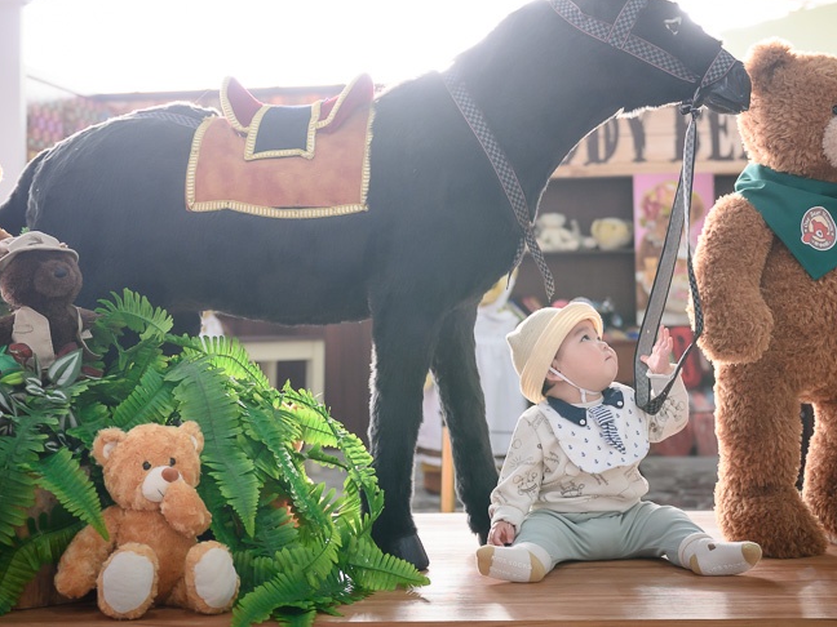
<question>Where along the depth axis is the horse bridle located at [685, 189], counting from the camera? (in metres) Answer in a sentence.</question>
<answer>The horse bridle located at [685, 189] lies at roughly 2.60 meters from the camera.</answer>
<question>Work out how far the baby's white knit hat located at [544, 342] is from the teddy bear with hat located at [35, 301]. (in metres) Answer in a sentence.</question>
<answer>The distance separating the baby's white knit hat located at [544, 342] and the teddy bear with hat located at [35, 301] is roughly 0.83 meters.</answer>
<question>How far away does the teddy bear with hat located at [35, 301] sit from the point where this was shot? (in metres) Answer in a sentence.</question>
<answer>In camera coordinates, the teddy bear with hat located at [35, 301] has a depth of 2.37 meters.</answer>
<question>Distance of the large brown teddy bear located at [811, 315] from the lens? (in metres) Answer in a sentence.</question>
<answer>The distance between the camera and the large brown teddy bear located at [811, 315] comes out to 2.72 meters.</answer>
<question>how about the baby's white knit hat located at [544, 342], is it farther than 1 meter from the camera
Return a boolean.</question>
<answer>True</answer>
